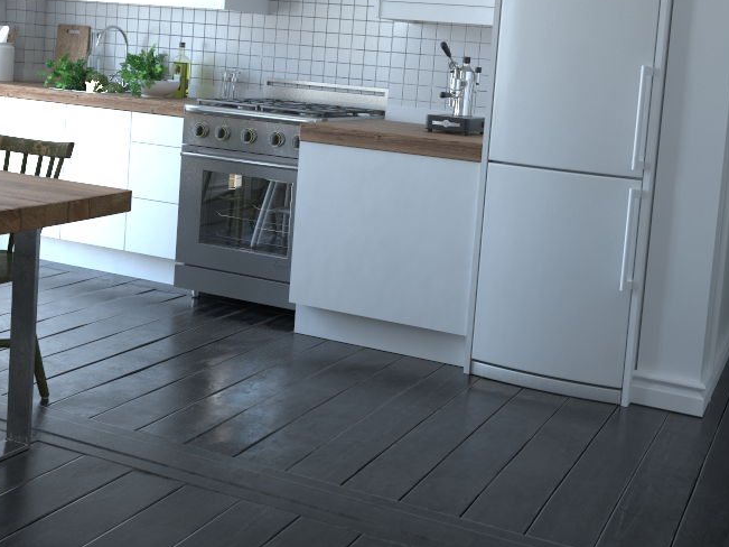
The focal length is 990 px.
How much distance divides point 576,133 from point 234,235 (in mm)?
1672

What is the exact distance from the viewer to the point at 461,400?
3.51 m

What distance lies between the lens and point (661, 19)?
325cm

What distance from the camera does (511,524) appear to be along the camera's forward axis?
2620mm

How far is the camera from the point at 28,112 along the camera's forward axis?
502cm

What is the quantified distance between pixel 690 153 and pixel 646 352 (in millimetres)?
736

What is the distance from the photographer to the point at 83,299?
4497 mm

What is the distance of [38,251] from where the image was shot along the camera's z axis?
280cm

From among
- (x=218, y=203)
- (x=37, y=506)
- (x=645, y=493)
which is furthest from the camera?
(x=218, y=203)

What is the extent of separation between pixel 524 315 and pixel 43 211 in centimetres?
176

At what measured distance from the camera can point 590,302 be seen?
3518 millimetres

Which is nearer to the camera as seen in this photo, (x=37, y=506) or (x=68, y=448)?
(x=37, y=506)

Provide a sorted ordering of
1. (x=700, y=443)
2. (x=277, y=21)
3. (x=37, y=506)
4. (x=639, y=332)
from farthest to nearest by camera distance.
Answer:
(x=277, y=21) > (x=639, y=332) > (x=700, y=443) > (x=37, y=506)

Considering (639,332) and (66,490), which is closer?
(66,490)

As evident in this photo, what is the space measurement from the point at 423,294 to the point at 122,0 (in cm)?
224

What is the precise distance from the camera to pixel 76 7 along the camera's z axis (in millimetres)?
5425

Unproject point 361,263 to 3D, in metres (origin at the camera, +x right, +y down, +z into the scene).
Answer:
(-0.01, -0.04, 3.94)

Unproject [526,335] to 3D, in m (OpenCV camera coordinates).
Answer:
(0.60, 0.23, 3.64)

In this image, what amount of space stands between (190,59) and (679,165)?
2780 millimetres

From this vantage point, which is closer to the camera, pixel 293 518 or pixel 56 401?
pixel 293 518

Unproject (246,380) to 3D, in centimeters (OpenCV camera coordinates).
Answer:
(-41, 37, 358)

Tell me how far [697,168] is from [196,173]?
7.20ft

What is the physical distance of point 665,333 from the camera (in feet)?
11.5
